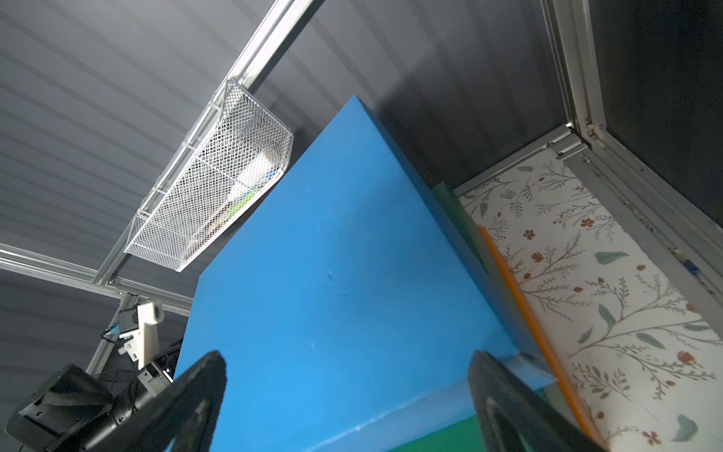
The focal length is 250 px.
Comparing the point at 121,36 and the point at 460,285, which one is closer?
the point at 460,285

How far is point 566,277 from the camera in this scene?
37.6 centimetres

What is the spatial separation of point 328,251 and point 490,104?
0.445 metres

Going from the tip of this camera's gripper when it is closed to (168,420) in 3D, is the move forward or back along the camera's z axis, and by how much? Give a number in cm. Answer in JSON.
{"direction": "back", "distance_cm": 2.8}

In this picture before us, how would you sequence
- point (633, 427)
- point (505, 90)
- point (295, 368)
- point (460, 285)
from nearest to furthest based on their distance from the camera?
1. point (460, 285)
2. point (295, 368)
3. point (633, 427)
4. point (505, 90)

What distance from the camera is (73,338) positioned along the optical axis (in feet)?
2.413

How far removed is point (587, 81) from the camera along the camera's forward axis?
1.335 feet

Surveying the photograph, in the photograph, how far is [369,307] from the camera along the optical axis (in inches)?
6.08

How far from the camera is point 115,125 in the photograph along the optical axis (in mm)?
457

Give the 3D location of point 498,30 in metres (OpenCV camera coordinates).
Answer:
(0.225, -0.275, 0.388)

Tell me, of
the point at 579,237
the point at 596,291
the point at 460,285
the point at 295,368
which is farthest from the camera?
the point at 579,237

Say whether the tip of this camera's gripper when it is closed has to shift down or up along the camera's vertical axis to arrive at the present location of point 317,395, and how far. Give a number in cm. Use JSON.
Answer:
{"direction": "down", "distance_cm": 4.6}

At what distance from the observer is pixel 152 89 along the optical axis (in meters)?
0.415

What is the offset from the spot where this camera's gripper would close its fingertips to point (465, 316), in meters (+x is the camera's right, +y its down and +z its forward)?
(0.052, -0.011, 0.021)

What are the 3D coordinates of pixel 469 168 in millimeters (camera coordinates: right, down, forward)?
(269, -115, 577)

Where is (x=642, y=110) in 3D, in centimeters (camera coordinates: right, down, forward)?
(39.9, -14.4, 34.7)

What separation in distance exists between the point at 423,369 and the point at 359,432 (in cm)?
5.0

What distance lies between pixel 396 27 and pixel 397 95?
0.096 m

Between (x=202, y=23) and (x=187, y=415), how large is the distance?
1.488 feet

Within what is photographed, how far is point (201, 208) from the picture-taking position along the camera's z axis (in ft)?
1.470

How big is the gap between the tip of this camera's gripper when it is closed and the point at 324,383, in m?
0.072

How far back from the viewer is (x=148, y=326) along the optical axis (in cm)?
38.2

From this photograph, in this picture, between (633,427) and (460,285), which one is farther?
(633,427)

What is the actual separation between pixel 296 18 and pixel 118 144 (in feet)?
1.361

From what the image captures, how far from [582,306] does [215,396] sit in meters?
0.455

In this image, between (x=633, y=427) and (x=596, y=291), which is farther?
(x=596, y=291)

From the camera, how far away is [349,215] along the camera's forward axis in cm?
20.8
